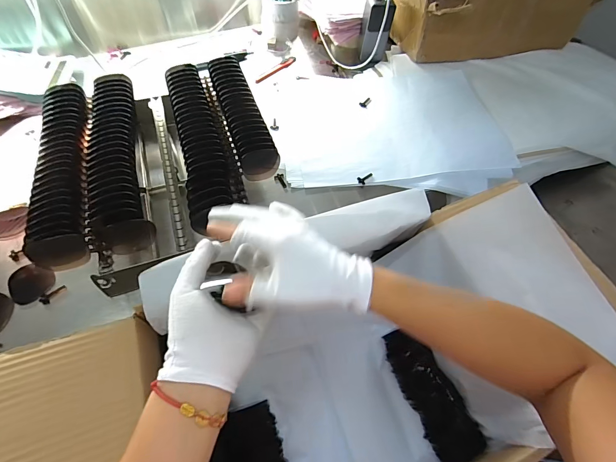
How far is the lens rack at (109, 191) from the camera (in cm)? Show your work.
Edges: (34, 167), (278, 167)
True size ≈ 35.5 cm
Size in the image = 278 − 34 = 244 px
Focal length ≈ 330 px
Depth = focal length × true size / size in the image = 330 × 35.5 / 244 = 48.0 cm
